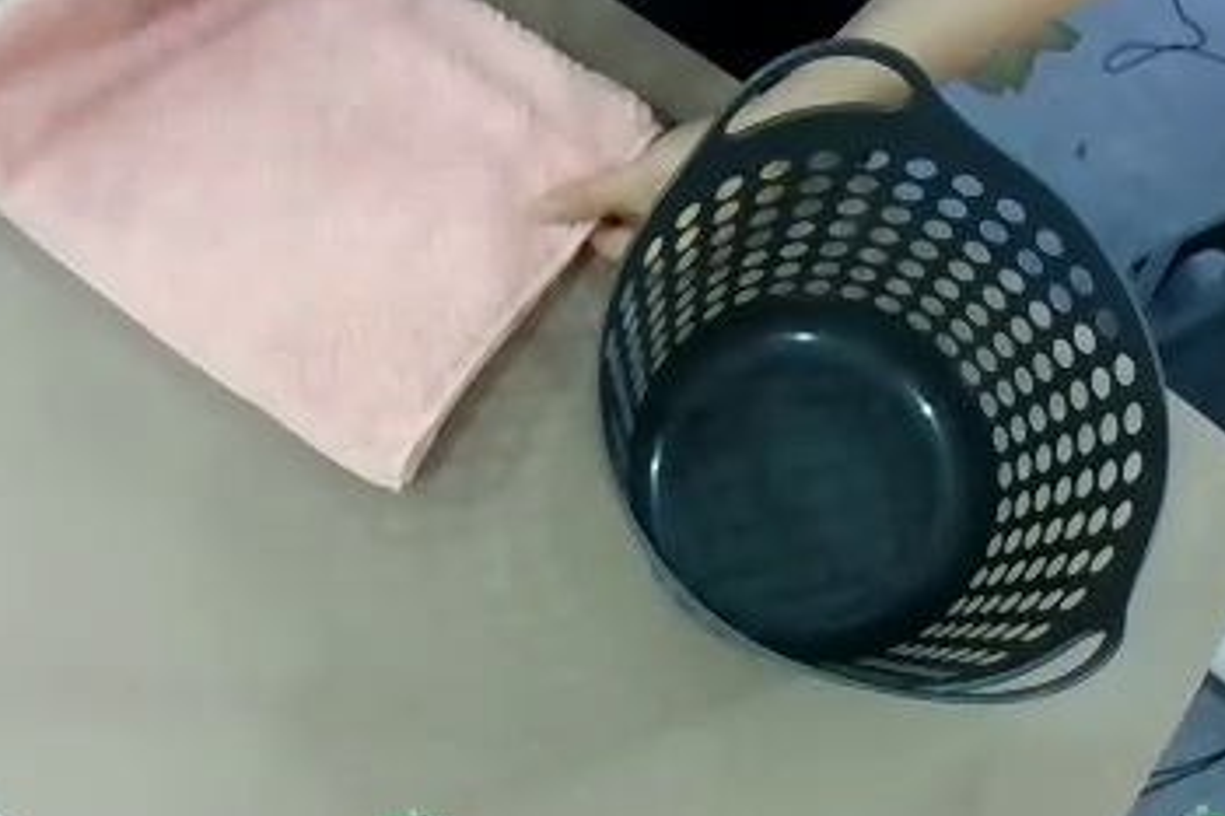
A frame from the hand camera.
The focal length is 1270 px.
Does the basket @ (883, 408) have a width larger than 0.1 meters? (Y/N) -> Y
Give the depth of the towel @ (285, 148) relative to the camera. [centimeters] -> Roughly 65.6 centimeters
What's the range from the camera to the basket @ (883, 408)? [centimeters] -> Roughly 71.0 centimeters
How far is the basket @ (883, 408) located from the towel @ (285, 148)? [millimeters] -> Roughly 371 millimeters
